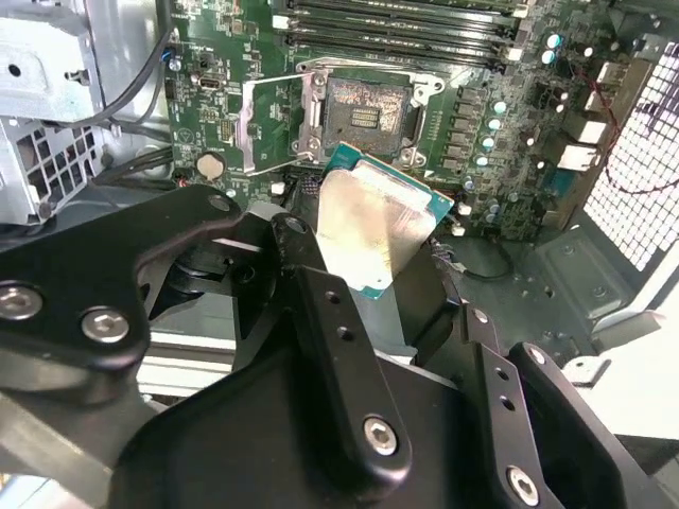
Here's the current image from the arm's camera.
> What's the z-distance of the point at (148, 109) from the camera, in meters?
approx. 0.313 meters
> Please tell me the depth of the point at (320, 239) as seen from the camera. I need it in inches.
approx. 5.9 inches
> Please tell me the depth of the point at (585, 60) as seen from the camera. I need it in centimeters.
approx. 27.6 centimeters
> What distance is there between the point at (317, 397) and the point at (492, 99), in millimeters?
approx. 285 millimeters
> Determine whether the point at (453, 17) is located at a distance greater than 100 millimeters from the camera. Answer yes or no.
yes
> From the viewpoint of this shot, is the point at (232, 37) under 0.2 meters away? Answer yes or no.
no
